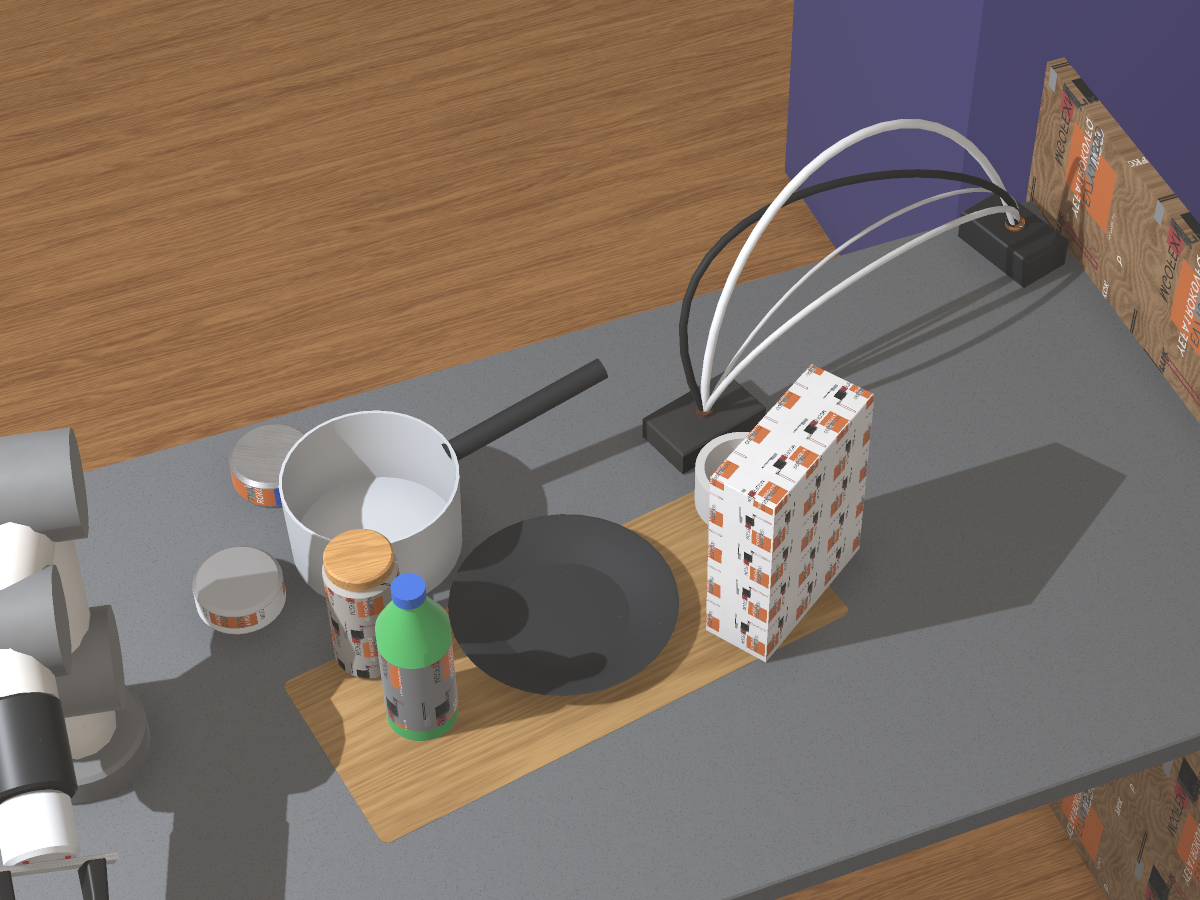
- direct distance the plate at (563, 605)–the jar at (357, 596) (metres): 0.23
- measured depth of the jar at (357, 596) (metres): 2.18
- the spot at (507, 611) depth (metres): 2.32
